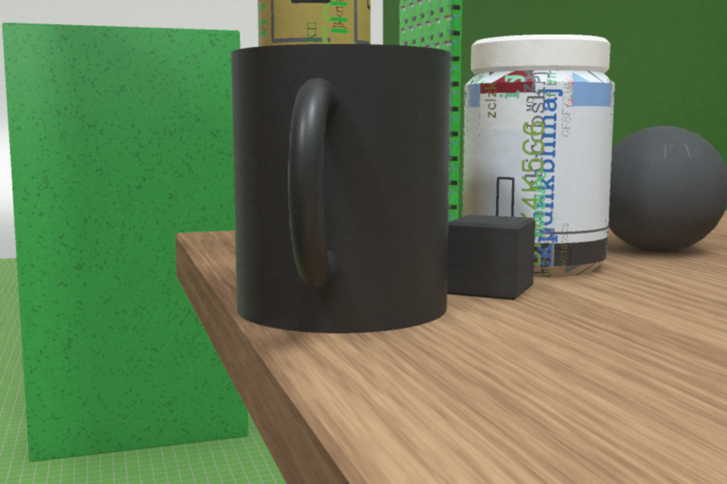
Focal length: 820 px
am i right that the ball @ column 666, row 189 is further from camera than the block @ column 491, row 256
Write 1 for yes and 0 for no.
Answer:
1
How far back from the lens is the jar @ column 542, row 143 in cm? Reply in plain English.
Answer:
Seen from the camera, the jar @ column 542, row 143 lies at a depth of 35.5 centimeters.
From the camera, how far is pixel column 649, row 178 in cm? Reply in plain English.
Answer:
From the viewpoint of this photo, pixel column 649, row 178 is 40.7 centimeters away.
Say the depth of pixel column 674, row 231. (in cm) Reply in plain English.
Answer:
From the viewpoint of this photo, pixel column 674, row 231 is 41.1 centimeters away.
